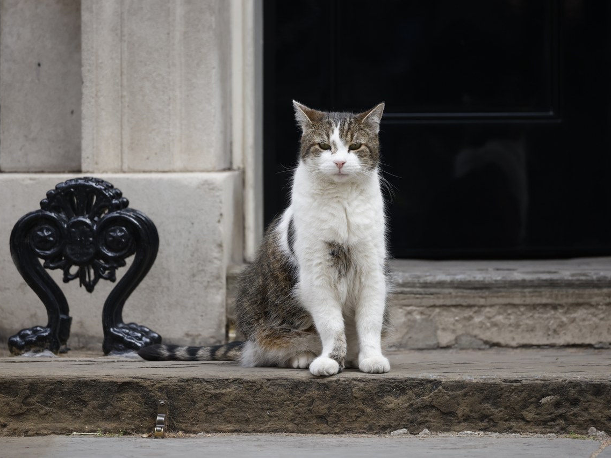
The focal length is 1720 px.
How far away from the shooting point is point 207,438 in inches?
237

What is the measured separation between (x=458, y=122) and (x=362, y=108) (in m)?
0.56

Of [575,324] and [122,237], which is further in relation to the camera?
[575,324]

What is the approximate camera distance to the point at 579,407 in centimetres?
600

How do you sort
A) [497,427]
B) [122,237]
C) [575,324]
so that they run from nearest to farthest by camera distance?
[497,427], [122,237], [575,324]

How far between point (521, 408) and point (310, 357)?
3.14 ft

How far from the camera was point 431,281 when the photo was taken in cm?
877

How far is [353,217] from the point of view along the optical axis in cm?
631

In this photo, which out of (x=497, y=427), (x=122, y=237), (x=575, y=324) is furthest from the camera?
(x=575, y=324)

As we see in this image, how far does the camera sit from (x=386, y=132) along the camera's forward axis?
9.77 meters

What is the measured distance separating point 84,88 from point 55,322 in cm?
188

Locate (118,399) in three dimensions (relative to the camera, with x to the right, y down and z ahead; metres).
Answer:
(-0.67, 0.61, 6.17)

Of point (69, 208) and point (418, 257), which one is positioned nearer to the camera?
point (69, 208)

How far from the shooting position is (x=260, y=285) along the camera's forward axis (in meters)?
6.88

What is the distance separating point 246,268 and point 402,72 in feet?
9.26

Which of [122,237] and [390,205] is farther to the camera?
[390,205]

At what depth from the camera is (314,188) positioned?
6410 millimetres

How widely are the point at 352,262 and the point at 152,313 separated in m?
2.73

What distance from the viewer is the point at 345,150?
20.8ft

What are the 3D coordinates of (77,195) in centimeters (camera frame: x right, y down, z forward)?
(-97, -14, 729)

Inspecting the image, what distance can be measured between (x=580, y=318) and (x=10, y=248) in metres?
3.07

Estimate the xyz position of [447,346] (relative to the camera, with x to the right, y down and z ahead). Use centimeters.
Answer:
(73, 60, 883)

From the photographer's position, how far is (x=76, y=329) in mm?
8982
